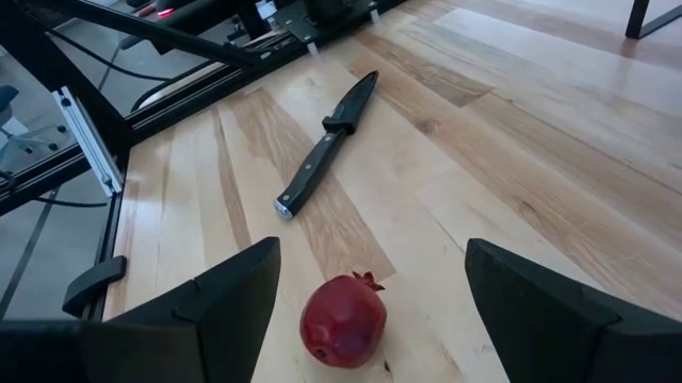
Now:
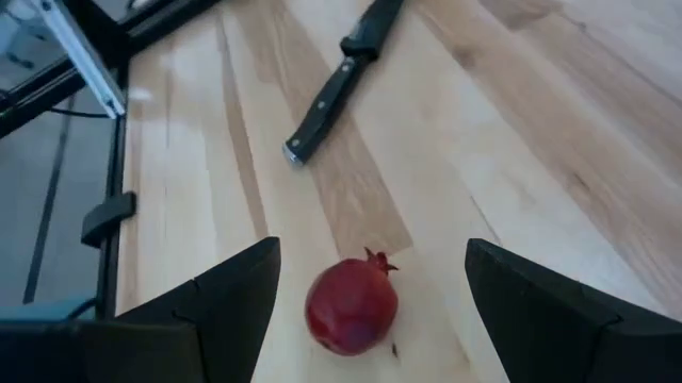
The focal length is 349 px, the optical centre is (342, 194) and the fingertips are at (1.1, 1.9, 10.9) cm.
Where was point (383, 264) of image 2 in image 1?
[371, 282]
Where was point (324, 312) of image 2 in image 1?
[319, 323]
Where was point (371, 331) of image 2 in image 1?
[363, 340]
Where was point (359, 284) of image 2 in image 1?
[350, 297]
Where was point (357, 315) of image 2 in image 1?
[350, 325]
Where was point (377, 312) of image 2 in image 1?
[369, 322]
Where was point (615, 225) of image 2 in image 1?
[561, 236]
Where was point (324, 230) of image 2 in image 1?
[314, 269]
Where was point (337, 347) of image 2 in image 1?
[332, 355]
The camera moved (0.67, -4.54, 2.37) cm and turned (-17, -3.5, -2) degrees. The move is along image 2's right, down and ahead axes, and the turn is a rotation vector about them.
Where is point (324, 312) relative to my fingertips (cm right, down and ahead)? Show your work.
Match in image 1: (319, 323)
Lens distortion: small
Corrected for the turn = (319, 323) rotated by (17, 3.5, 2) degrees = (339, 213)
Shift in y = 213 − 312 = -99 px
Pixels from centre = 213 − 194 = 19 px
Depth = (focal length × move down − pixels from centre × move ahead) ÷ shift = (349 × (-4.54) − 19 × 2.37) ÷ (-99) = (-1584.46 − 45.03) ÷ (-99) = -1629.49 ÷ (-99) = 16.5 cm
Right of the camera = (x − centre x) × depth ÷ focal length = (324 − 342) × 16.5 ÷ 349 = -0.9 cm
Down from the camera = (y − centre y) × depth ÷ focal length = (312 − 194) × 16.5 ÷ 349 = 5.6 cm
Offset = (right, down, depth) − fingertips = (-0.9, 5.6, 16.5) − (1.1, 1.9, 10.9) = (-2.0, 3.7, 5.6) cm
Is that point where the fingertips would close? no
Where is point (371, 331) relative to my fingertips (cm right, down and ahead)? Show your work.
Match in image 1: (363, 340)
Lens distortion: small
Corrected for the turn = (363, 340) rotated by (17, 3.5, 2) degrees = (379, 230)
Shift in y = 230 − 331 = -101 px
Pixels from centre = 230 − 194 = 36 px
Depth = (focal length × move down − pixels from centre × move ahead) ÷ shift = (349 × (-4.54) − 36 × 2.37) ÷ (-101) = (-1584.46 − 85.32) ÷ (-101) = -1669.78 ÷ (-101) = 16.5 cm
Right of the camera = (x − centre x) × depth ÷ focal length = (371 − 342) × 16.5 ÷ 349 = 1.4 cm
Down from the camera = (y − centre y) × depth ÷ focal length = (331 − 194) × 16.5 ÷ 349 = 6.5 cm
Offset = (right, down, depth) − fingertips = (1.4, 6.5, 16.5) − (1.1, 1.9, 10.9) = (0.3, 4.6, 5.6) cm
Is that point where the fingertips would close? no
